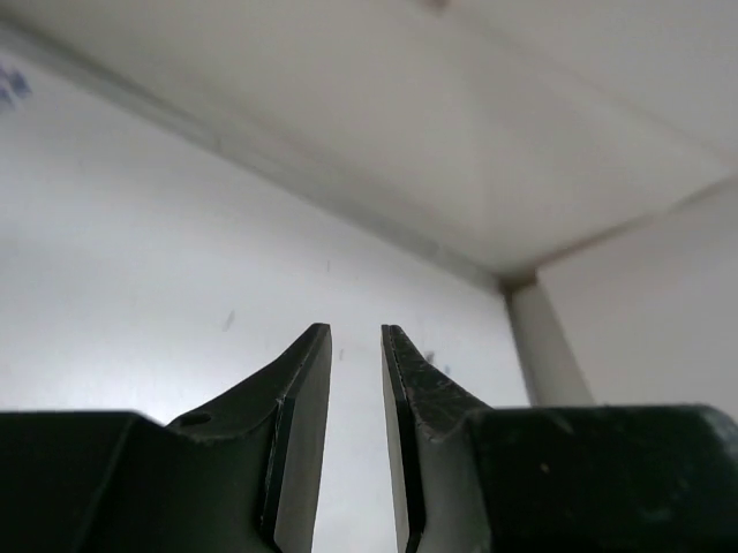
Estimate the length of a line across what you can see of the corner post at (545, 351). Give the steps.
Real span ≈ 8.7 cm
Edge pixels: (521, 362), (566, 342)
Span in pixels = sqrt((566 - 521)^2 + (362 - 342)^2) = 49 px
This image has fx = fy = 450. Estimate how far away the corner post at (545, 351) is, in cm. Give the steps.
Distance from the camera = focal length * real span / span in pixels = 450 * 8.7 / 49 = 79.9 cm
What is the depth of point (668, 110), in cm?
52.9
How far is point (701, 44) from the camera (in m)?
0.45
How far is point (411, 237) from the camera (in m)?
0.73
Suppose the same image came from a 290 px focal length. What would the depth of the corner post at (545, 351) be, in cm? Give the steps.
Distance from the camera = focal length * real span / span in pixels = 290 * 8.7 / 49 = 51.5 cm
